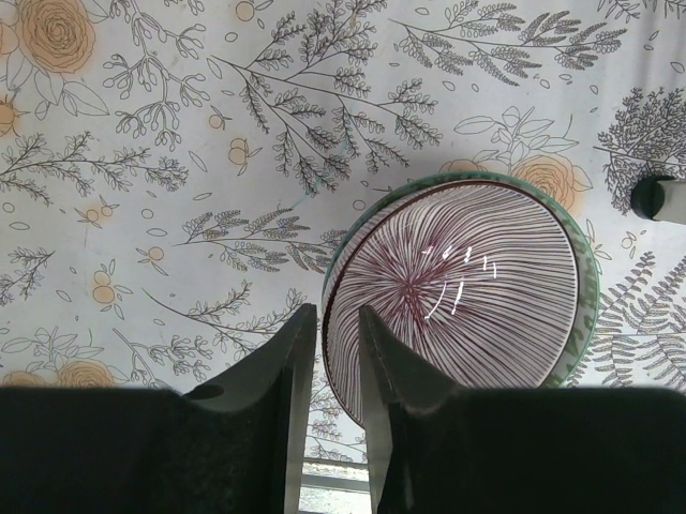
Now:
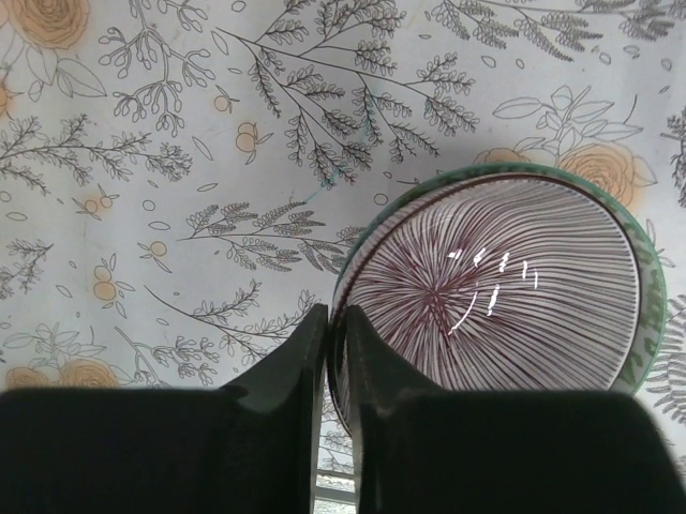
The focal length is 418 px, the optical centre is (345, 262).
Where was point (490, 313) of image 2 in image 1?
[457, 302]
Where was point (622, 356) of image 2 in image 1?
[566, 333]
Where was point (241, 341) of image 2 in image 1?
[233, 337]
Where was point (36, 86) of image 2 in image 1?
[43, 105]
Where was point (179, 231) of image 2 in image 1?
[175, 237]
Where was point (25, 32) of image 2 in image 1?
[33, 58]
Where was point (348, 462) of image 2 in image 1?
[334, 449]
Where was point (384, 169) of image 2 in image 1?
[361, 179]
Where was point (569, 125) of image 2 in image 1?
[518, 140]
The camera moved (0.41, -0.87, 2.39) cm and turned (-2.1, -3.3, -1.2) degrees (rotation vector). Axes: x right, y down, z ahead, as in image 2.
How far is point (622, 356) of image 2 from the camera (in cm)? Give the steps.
Same point in image 1: (566, 333)
Lens distortion: small
Corrected for the turn = (566, 333) rotated by (2.1, 3.3, 1.2) degrees = (595, 324)
Disparity in y = 324 - 356 = -32 px
Pixels from centre = 324 - 262 = 62 px
Depth = (focal length · move down - pixels from centre · move ahead) / disparity = (418 · (-0.87) - 62 · 2.39) / (-32) = (-363.66 - 148.18) / (-32) = -511.84 / (-32) = 16.0 cm
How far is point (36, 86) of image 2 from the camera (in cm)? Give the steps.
Same point in image 1: (43, 105)
Lens distortion: small
Corrected for the turn = (43, 105) rotated by (2.1, 3.3, 1.2) degrees = (78, 88)
Disparity in x = 78 - 36 = 42 px
Pixels from centre = 78 - 345 = -267 px
Depth = (focal length · move right - pixels from centre · move ahead) / disparity = (418 · 0.41 - (-267) · 2.39) / 42 = (171.38 - (-638.13)) / 42 = 809.51 / 42 = 19.3 cm
